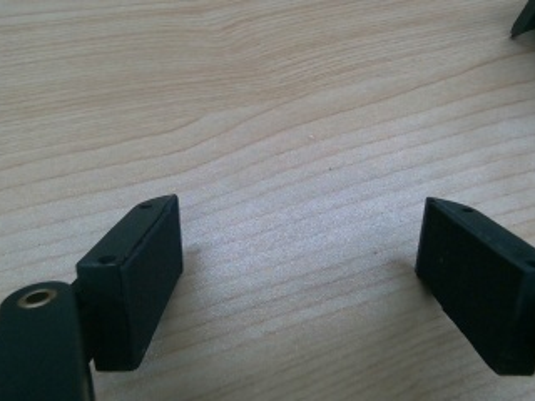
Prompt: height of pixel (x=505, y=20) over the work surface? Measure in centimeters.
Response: 0.0cm

